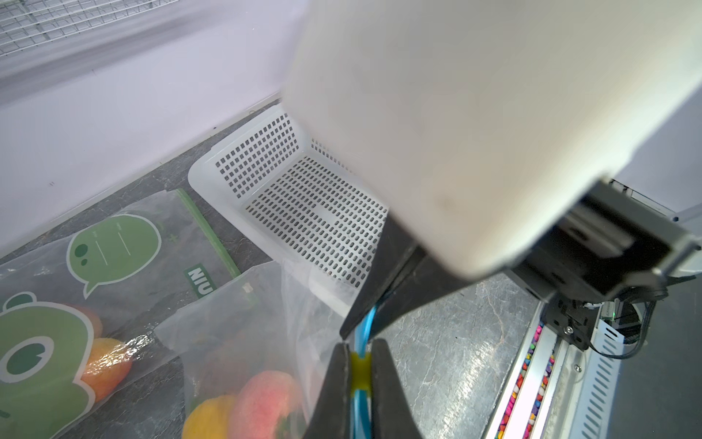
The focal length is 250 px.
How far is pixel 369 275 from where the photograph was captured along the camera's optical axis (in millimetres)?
97

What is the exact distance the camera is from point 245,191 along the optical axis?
0.464m

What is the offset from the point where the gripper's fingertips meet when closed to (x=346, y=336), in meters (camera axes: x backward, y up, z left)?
(-0.013, 0.001, 0.004)

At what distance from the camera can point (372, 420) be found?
71mm

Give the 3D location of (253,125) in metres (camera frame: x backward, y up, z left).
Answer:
(-0.430, 0.149, 0.177)

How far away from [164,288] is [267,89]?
19.72 inches

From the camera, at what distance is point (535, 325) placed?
1.309ft

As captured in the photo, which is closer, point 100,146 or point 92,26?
point 92,26

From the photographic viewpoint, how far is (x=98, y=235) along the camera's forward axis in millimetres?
361

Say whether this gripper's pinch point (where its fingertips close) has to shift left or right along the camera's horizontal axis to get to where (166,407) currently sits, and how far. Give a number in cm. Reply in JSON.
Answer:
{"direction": "left", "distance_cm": 24.3}

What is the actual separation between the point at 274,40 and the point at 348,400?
2.327 ft

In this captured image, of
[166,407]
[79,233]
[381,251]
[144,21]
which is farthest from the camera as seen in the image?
[144,21]

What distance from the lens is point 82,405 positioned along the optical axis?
28.0 centimetres

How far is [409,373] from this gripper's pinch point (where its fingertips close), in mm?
314

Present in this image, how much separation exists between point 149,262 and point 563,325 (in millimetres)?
650

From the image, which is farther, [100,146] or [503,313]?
[100,146]

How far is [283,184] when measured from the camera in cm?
50.0

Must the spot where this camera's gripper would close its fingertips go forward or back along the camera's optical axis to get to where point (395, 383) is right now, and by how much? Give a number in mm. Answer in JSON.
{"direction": "back", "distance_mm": 22}

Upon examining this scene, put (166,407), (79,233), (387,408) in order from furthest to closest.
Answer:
1. (79,233)
2. (166,407)
3. (387,408)

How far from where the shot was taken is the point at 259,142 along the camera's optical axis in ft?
1.479

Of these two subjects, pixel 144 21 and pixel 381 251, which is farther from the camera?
pixel 144 21

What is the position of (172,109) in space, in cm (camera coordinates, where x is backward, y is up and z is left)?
(-50.5, 20.6, 37.4)

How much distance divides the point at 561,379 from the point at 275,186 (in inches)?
22.00

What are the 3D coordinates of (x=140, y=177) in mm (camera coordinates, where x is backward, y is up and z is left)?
(-493, 74, 430)

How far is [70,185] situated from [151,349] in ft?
1.114

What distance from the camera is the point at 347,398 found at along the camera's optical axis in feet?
0.224

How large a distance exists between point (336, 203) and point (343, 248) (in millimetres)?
91
